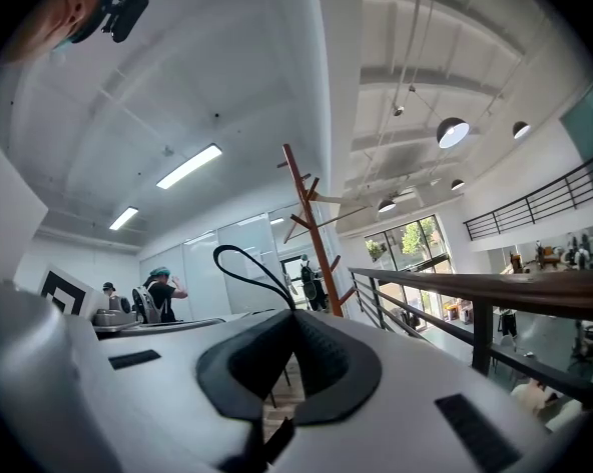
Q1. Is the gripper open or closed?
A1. Its black fingertips look closed

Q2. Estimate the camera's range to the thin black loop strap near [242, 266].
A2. Approx. 2.64 metres

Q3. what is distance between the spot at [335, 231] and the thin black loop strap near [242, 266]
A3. Approx. 1.74 metres

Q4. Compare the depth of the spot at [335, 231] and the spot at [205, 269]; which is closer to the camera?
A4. The spot at [335, 231]

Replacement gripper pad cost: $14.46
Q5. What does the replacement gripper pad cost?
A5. $14.46

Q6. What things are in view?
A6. Gripper, coat rack, railing, people, ceiling lights, windows, backpack

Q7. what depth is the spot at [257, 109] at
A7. Approx. 1.97 metres

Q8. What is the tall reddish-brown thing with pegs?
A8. A wooden coat rack

